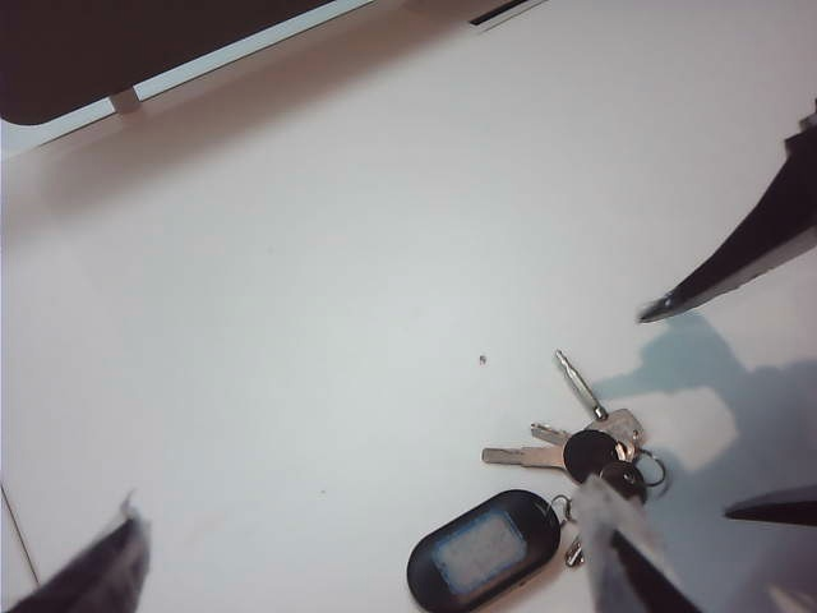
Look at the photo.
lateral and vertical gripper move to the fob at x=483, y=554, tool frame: Right: 3.5 cm, down: 12.9 cm.
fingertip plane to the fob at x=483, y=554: 9.8 cm.
